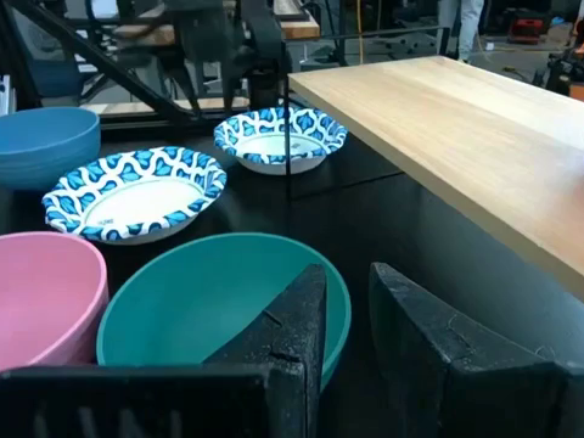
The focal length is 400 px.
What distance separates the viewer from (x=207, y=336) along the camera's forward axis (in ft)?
0.976

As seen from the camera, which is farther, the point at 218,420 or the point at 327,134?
the point at 327,134

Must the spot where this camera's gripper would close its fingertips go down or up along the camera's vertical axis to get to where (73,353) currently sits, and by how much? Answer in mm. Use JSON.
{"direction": "down", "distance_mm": 60}

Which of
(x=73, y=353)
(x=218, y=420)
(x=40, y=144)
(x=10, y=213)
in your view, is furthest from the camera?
(x=40, y=144)

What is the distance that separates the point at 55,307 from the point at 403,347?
316mm

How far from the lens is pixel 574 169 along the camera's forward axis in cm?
21.8

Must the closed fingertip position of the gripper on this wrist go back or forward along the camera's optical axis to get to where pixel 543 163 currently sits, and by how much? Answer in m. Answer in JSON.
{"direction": "forward", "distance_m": 0.117}

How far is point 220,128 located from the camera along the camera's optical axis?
56.7 cm

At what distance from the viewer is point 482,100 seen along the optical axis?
321mm

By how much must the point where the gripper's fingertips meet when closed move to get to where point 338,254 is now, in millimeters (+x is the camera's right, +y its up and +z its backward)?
(29, -17, -284)

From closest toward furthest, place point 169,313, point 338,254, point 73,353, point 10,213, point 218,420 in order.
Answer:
point 218,420, point 73,353, point 169,313, point 338,254, point 10,213

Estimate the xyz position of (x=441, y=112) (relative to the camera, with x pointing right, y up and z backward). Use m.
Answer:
(0.115, 0.082, -0.298)

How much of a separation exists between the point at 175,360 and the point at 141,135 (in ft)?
1.562

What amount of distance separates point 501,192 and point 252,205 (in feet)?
1.036

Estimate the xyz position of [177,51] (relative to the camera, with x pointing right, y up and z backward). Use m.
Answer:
(-0.126, 0.184, -0.443)

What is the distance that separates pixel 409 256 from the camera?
38.6 cm

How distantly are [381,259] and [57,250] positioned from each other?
27.5 cm

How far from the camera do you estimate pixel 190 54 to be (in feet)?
1.424

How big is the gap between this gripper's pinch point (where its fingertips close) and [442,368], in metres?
0.047

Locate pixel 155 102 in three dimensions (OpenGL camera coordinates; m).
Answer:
(-0.217, 0.186, -0.646)

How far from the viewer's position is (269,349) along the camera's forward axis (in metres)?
0.062

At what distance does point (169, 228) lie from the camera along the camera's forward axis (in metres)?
0.397

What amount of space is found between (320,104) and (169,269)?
0.181 m

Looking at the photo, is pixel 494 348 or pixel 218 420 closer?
pixel 218 420

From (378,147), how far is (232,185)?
281 millimetres

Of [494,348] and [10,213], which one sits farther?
[10,213]

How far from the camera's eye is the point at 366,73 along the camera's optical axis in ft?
1.314
